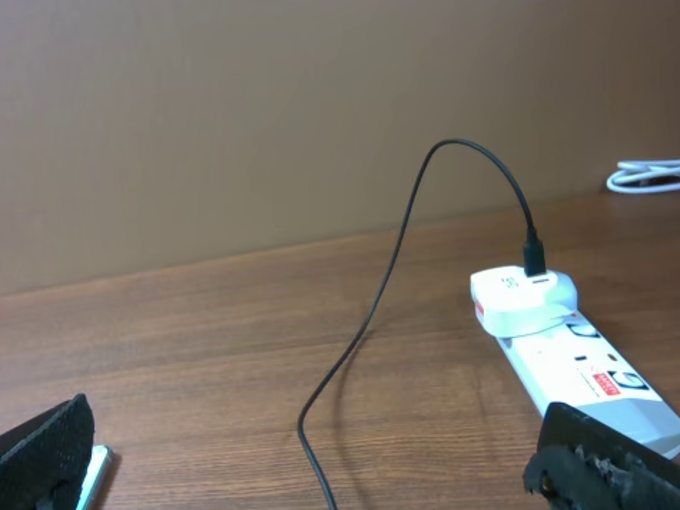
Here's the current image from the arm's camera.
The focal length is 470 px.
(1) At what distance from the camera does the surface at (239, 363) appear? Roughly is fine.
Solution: ~0.42 metres
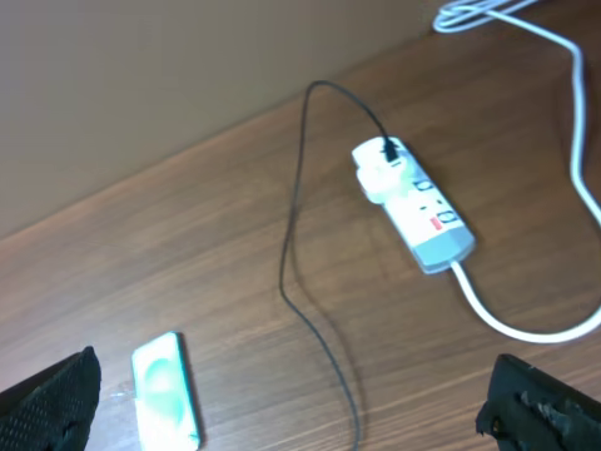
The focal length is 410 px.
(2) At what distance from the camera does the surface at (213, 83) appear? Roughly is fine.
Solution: ~0.64 metres
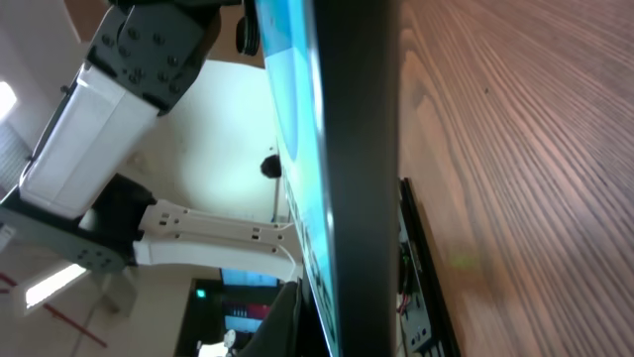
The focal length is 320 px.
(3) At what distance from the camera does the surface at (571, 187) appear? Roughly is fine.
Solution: ~0.23 metres
